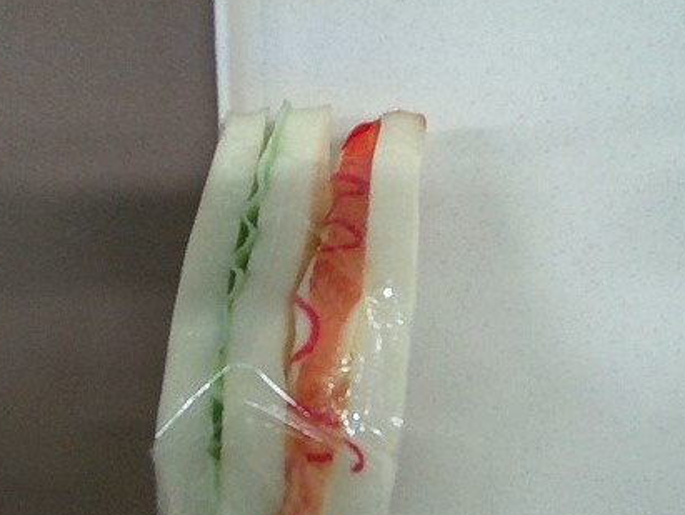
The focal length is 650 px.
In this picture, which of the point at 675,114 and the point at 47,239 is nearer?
the point at 675,114

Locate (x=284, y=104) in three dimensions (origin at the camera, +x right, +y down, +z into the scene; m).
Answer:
(-0.016, -0.041, 0.177)

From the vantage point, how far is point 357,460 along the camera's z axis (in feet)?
0.394

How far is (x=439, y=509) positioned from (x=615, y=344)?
0.080 m

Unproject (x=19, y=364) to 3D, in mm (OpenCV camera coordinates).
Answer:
(-109, 36, 216)

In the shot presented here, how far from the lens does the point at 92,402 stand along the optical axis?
0.712 feet

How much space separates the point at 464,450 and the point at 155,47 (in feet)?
0.516

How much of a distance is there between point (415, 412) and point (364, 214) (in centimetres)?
8.6

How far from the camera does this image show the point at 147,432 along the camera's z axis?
0.217 m

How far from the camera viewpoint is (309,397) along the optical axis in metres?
0.122

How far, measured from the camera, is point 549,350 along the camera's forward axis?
0.659 ft

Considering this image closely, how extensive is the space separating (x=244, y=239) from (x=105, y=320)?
3.62 inches

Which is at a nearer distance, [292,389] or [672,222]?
[292,389]

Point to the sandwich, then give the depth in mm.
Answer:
(290, 399), 121 mm

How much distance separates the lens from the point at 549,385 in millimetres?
203

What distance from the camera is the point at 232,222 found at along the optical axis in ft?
0.478

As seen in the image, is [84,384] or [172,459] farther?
[84,384]

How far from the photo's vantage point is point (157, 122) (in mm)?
198
